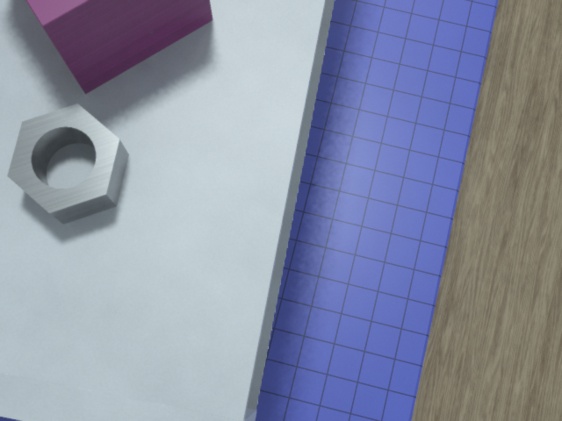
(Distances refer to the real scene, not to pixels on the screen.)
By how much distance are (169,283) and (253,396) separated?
202mm

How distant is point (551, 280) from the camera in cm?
127.2

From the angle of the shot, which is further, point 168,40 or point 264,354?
point 264,354

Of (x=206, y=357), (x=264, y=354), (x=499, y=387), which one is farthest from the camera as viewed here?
(x=499, y=387)

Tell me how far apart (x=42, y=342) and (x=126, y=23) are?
0.127 metres

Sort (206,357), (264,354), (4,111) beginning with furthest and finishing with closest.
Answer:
(264,354), (4,111), (206,357)

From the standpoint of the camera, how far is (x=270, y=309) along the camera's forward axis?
0.503m

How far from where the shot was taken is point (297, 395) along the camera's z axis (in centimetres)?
50.6

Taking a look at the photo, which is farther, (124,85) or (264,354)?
(264,354)

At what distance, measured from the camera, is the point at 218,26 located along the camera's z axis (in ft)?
1.098

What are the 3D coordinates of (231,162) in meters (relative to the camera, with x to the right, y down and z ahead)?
(-0.020, -0.020, 0.321)

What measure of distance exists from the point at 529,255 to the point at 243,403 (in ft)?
3.499

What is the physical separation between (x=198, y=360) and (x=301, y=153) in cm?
24.7

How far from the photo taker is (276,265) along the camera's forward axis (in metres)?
0.509

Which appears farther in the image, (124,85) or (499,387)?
(499,387)

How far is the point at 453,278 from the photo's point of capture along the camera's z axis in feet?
4.173

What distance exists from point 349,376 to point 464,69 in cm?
23.0

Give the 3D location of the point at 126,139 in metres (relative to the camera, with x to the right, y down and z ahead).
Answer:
(-0.064, -0.029, 0.323)

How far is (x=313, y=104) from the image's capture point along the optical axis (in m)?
0.534

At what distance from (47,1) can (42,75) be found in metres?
0.065

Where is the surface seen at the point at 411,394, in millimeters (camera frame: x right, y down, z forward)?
(84, 118, 507)

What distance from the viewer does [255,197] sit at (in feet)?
1.043

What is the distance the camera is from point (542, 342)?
125.0 cm
